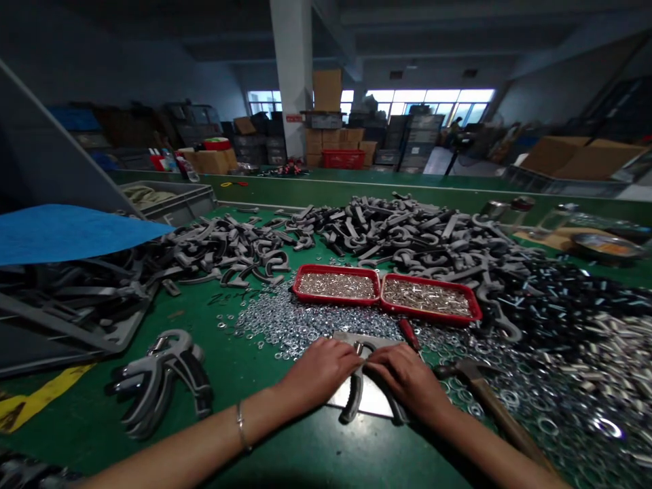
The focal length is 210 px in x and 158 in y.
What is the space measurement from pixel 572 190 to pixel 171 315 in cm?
217.7

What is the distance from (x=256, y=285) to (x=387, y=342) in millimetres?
364

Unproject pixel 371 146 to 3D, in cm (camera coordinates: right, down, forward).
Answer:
(84.6, -245.1, 411.3)

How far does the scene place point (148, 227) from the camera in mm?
504

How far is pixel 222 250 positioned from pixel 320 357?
0.495 meters

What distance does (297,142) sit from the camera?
430.6cm

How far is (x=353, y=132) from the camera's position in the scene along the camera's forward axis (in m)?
3.961

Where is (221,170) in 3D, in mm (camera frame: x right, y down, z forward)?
(-810, -759, 1680)

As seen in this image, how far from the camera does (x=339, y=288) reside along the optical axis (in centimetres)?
50.9

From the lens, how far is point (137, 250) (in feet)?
1.720

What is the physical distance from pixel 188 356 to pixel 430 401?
1.176ft

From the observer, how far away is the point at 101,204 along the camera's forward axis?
49.7cm

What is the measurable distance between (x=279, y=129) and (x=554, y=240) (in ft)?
26.316

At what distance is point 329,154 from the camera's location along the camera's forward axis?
11.330 feet

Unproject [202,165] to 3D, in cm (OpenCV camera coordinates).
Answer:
(-90.5, -77.3, 159.2)

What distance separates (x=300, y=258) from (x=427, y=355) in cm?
47.3

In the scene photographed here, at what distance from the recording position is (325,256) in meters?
0.713

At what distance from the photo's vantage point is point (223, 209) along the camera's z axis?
3.515 ft
